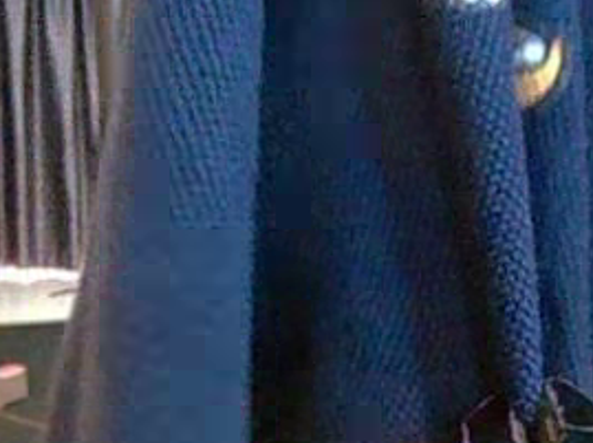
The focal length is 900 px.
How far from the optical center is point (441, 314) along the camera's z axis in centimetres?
9.5

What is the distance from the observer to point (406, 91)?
0.09 metres

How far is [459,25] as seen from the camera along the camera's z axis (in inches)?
3.52

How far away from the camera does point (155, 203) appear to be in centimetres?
7.9

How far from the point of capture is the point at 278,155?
0.10m

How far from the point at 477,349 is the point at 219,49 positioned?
0.04 metres

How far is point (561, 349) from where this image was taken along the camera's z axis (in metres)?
0.10

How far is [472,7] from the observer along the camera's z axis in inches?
3.51

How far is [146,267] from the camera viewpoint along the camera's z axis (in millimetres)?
79

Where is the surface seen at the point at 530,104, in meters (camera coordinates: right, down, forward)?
(0.026, -0.013, 0.099)

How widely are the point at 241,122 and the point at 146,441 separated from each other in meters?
0.03

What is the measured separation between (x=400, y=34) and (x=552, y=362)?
40 mm

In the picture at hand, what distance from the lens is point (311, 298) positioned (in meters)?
0.10

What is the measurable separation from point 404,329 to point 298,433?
1.6cm

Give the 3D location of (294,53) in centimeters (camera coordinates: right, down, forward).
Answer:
(0.0, -1.8, 9.7)

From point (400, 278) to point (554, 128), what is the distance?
0.082ft

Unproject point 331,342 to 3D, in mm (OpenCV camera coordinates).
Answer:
(4, 13, 97)

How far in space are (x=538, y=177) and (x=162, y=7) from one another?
43mm
